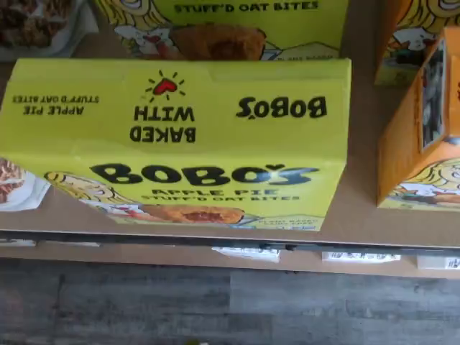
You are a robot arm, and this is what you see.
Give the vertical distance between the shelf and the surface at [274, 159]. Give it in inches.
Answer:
It's 5.9 inches up.
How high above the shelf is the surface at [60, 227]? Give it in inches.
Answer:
It's 0.0 inches up.
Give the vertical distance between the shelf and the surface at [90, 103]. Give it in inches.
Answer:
Its height is 6.1 inches.
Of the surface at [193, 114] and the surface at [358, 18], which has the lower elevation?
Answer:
The surface at [358, 18] is lower.
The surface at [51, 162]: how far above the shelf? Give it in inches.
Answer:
It's 5.7 inches up.
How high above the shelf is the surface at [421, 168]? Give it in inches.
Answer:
It's 4.0 inches up.
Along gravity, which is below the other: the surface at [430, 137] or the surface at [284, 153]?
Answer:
The surface at [430, 137] is lower.
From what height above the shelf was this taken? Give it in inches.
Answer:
It's 12.7 inches up.
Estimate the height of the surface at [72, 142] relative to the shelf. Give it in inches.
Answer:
Its height is 6.0 inches.
